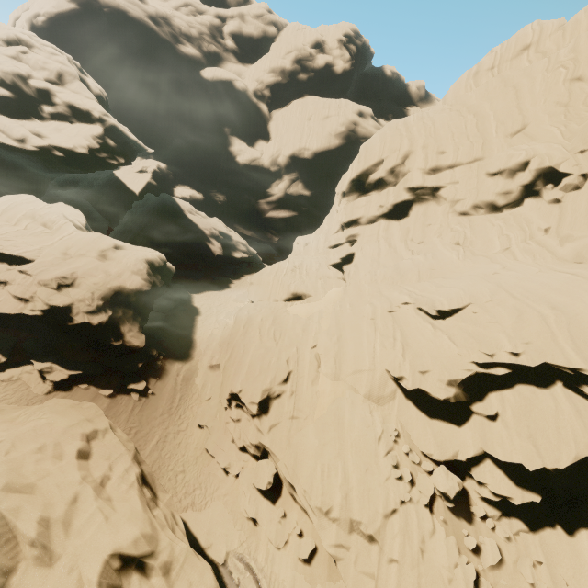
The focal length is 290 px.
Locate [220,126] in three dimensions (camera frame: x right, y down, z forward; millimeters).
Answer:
(-19207, -44092, 77312)

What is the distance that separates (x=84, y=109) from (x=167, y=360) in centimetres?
3416

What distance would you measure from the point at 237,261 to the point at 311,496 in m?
38.1

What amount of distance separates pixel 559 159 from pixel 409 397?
769 inches

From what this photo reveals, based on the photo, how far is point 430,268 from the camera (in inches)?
906

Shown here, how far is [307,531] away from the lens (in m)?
14.0

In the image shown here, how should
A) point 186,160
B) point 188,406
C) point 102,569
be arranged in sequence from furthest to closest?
point 186,160
point 188,406
point 102,569

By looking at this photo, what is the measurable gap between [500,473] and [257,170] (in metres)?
76.5

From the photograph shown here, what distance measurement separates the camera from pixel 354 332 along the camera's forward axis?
67.2 feet

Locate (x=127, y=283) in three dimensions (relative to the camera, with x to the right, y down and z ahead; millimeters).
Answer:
(-12992, -823, 22906)

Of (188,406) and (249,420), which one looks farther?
(188,406)

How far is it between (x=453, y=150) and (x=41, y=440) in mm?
34566

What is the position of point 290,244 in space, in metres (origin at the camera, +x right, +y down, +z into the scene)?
(-0.83, -12.62, 75.50)

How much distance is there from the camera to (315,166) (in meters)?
72.2

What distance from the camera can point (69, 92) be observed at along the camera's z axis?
1439 inches

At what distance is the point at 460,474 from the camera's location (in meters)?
14.1

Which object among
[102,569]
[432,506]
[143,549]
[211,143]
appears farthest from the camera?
[211,143]

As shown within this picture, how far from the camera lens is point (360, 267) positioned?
2948 centimetres

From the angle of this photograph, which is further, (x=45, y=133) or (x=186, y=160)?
(x=186, y=160)

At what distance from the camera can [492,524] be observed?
41.6ft

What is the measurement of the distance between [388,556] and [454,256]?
64.2 feet

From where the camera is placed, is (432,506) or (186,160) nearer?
(432,506)

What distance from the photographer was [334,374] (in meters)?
18.1
